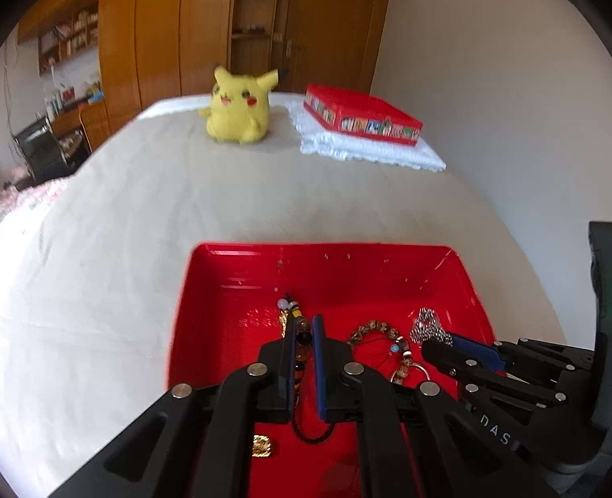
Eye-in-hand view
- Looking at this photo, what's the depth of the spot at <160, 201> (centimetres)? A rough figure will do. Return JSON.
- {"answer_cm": 31}
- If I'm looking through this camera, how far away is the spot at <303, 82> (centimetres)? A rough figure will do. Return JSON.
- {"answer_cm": 200}
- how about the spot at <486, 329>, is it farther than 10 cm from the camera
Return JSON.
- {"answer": true}
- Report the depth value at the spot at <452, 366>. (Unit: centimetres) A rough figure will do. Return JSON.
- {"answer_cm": 12}
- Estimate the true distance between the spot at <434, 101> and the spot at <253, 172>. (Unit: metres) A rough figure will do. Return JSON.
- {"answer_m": 1.49}
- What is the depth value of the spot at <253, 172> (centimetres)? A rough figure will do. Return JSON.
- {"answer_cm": 39}
